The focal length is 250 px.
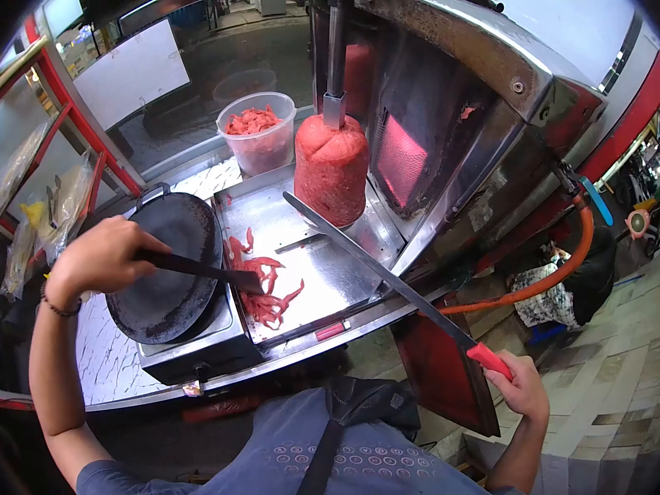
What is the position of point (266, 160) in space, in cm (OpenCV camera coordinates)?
(-17.4, -23.8, 65.1)

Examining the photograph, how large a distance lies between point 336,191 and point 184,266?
279mm

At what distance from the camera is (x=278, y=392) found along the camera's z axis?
3.643ft

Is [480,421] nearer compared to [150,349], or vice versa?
[150,349]

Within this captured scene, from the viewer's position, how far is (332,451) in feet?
0.81

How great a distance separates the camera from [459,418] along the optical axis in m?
0.62

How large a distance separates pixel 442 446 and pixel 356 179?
177.6 centimetres

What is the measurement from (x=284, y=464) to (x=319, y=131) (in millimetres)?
418

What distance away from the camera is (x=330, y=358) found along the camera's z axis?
1.36m

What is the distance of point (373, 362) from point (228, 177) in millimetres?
1294

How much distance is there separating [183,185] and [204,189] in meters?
0.10

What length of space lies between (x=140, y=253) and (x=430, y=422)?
5.597 ft

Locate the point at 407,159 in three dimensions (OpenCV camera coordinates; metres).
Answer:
(0.134, -0.154, 0.409)

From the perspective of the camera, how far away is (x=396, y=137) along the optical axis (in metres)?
0.41

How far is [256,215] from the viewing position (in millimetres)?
624

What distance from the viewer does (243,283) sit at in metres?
0.50

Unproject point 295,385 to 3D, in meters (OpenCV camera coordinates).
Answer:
(-0.184, 0.728, 1.196)

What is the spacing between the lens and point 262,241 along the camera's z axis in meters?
0.59

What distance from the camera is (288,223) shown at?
23.77 inches
